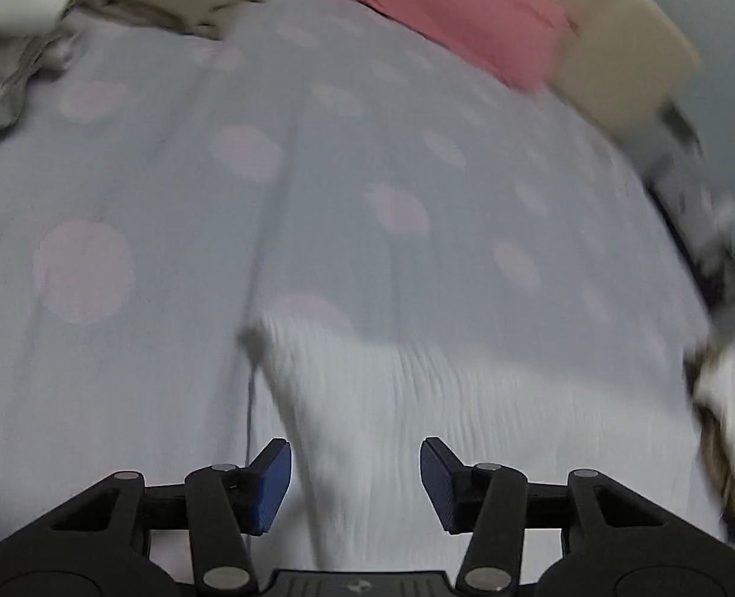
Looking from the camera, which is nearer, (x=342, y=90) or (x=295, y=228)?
(x=295, y=228)

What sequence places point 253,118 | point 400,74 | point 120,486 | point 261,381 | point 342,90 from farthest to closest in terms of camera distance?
1. point 400,74
2. point 342,90
3. point 253,118
4. point 261,381
5. point 120,486

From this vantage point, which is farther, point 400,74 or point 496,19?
point 496,19

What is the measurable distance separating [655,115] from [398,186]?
55.38 inches

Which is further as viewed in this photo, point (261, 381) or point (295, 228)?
point (295, 228)

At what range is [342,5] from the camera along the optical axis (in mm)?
748

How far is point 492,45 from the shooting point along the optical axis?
93.0cm

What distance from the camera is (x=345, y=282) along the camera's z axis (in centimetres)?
30.8

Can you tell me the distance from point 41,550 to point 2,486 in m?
0.144

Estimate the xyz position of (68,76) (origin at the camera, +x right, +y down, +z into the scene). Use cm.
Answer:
(-26.6, -21.0, 29.7)

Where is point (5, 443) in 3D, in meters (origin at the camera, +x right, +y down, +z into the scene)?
(-0.169, 0.062, 0.146)

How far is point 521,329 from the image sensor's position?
384mm

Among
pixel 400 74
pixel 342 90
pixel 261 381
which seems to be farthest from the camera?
pixel 400 74

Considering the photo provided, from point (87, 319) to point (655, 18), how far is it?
1597 mm

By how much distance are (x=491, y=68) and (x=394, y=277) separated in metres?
0.870

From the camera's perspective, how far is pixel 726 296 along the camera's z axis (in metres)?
1.333

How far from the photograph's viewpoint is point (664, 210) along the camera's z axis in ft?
4.694

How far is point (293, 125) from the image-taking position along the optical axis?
398 mm

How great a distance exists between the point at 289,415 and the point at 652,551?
200mm

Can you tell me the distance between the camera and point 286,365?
248mm

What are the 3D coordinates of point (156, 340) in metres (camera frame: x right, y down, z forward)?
(-0.113, 0.021, 0.218)

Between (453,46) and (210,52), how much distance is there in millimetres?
696

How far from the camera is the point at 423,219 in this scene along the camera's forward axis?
40.6cm
